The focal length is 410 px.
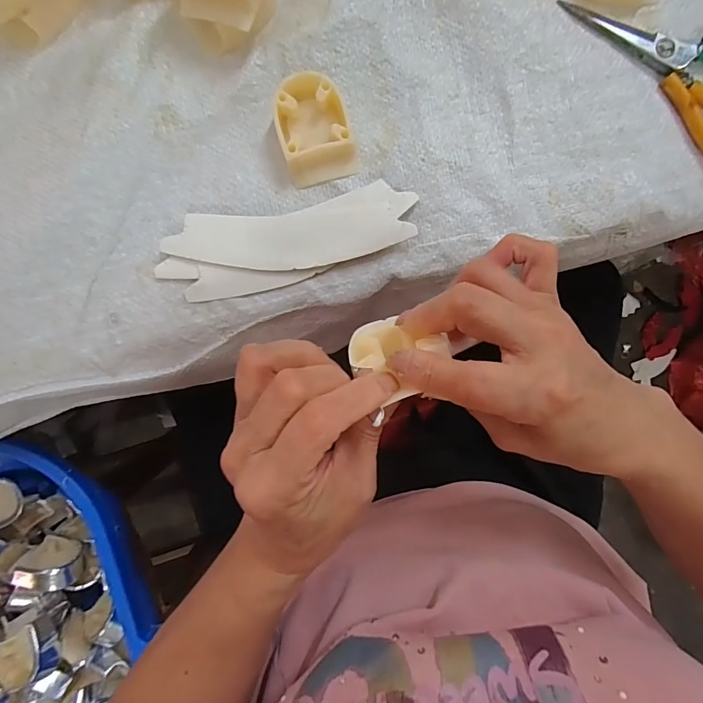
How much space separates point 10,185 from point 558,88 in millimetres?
358

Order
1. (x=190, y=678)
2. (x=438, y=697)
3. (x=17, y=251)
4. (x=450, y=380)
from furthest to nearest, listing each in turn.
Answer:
(x=17, y=251) → (x=190, y=678) → (x=438, y=697) → (x=450, y=380)

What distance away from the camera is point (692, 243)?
0.901m

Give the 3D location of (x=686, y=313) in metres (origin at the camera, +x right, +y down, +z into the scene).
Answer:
(0.833, -0.095, 0.959)

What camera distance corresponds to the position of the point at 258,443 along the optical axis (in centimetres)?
17.0

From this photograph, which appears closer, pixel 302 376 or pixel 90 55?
pixel 302 376

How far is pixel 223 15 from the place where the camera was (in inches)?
9.63

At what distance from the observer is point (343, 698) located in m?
0.187

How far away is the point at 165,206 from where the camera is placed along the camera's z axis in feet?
0.882

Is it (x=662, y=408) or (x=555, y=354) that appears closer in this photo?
(x=555, y=354)

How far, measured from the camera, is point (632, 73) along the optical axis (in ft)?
0.850

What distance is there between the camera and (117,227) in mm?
264

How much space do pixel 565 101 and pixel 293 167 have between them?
0.616ft

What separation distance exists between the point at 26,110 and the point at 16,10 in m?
0.055

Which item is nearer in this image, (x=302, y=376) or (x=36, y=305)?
(x=302, y=376)

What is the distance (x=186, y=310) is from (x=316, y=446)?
0.157 metres

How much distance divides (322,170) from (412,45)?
0.346 ft

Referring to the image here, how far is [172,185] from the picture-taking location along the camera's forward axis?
0.880 feet

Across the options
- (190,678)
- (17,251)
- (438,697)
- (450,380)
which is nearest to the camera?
(450,380)

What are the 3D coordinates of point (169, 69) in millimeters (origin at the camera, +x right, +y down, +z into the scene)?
(-116, -182, 263)

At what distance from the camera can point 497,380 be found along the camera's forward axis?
0.151 m

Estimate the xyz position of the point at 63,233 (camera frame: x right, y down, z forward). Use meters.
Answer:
(-0.176, -0.073, 0.258)

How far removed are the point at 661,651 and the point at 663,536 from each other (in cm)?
6.7
